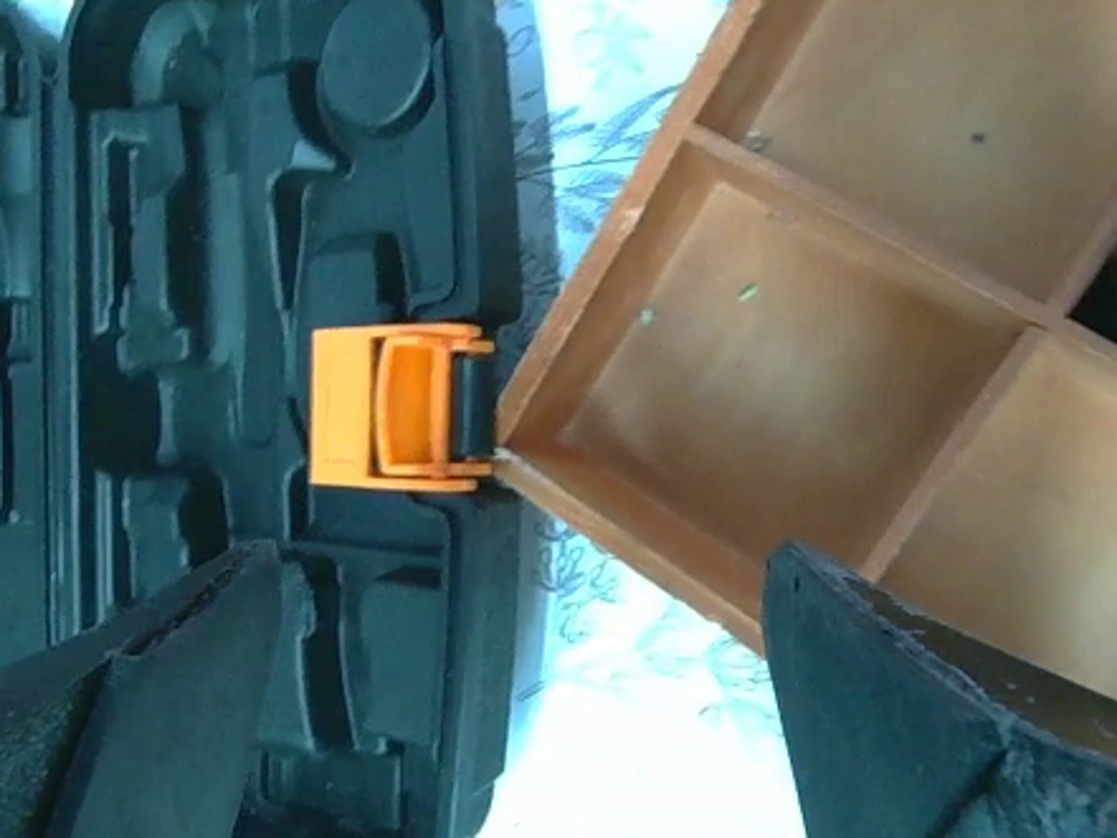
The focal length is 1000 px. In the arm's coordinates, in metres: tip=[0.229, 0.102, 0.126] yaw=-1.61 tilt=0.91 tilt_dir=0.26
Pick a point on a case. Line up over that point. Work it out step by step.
Case: at (39, 269)
Where the gripper would land: (687, 503)
Gap right in the picture ≈ -0.193 m
Gap up in the picture ≈ 0.068 m
Picture right, in the arm's axes = (cos(yaw), sin(yaw)) = (cos(-1.61), sin(-1.61)) = (-0.039, -0.999)
Picture up, in the arm's axes = (-sin(yaw), cos(yaw)) = (0.999, -0.039)
Move = gap right × picture right + gap up × picture up = -0.193 × (-0.039, -0.999) + 0.068 × (0.999, -0.039) = (0.075, 0.190) m
New position = tip + move = (0.229, 0.102) + (0.075, 0.190) = (0.304, 0.292) m
Distance to move = √(0.075² + 0.190²) = 0.204 m
Lined up before moving (within 0.02 m)? 0.204 ≥ 0.02, so no
